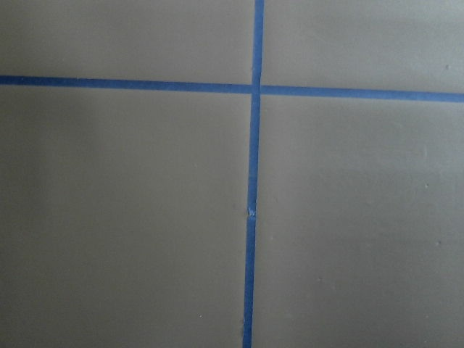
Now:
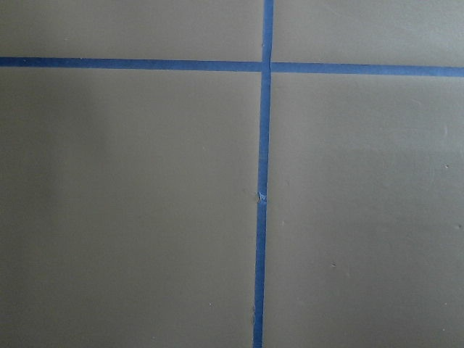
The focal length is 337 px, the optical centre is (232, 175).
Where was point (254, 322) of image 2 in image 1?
[242, 335]
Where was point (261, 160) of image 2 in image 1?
[250, 178]
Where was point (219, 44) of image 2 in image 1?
[211, 67]
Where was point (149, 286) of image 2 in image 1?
[141, 299]
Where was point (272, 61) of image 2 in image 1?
[262, 84]
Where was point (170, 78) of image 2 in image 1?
[164, 99]
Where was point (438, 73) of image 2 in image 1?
[418, 97]
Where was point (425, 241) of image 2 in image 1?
[407, 257]
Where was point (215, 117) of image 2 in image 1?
[207, 136]
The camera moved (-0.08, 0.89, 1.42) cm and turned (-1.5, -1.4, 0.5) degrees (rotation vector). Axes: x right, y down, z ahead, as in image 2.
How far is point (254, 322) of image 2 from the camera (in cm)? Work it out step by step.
Same point in image 1: (242, 335)
Lens distortion: small
Corrected for the turn = (242, 335) rotated by (1.5, 1.4, -0.5) degrees = (251, 324)
Shift in x = 251 - 254 = -3 px, too small to triangulate
Depth ≈ 35.4 cm
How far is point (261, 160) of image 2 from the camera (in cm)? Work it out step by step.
Same point in image 1: (250, 178)
Lens distortion: small
Corrected for the turn = (250, 178) rotated by (1.5, 1.4, -0.5) degrees = (258, 169)
Shift in y = 169 - 160 = 9 px, too small to triangulate
Depth ≈ 34.5 cm
